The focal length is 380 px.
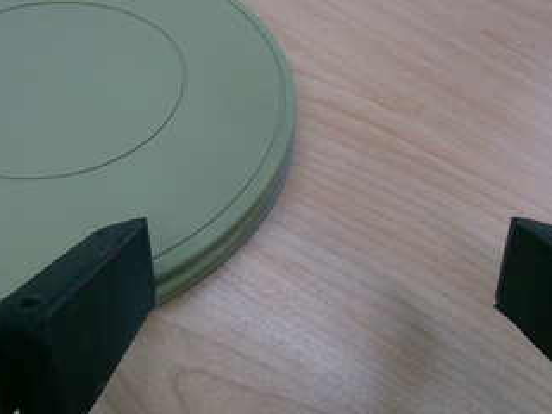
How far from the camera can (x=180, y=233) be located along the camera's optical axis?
11.0 centimetres

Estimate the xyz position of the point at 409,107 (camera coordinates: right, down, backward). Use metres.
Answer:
(0.059, -0.044, -0.163)

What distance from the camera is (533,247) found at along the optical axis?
0.075m

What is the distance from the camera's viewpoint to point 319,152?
144 mm

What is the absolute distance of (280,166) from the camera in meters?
0.127

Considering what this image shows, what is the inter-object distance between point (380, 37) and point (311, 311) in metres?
0.144

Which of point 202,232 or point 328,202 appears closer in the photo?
point 202,232

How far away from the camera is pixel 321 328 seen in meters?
0.112

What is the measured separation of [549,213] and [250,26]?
14.2cm

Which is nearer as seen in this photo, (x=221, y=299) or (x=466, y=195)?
(x=221, y=299)

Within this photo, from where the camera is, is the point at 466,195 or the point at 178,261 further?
the point at 466,195

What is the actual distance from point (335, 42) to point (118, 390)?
0.166m

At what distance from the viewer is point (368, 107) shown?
16.0cm

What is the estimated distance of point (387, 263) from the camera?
12.5cm

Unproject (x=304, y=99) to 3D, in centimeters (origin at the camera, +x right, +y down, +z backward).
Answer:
(1.2, -4.5, -15.8)

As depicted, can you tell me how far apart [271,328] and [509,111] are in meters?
0.150

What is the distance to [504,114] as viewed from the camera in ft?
0.552

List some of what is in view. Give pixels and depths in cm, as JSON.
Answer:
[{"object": "plate", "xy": [75, 130], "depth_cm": 10.4}]
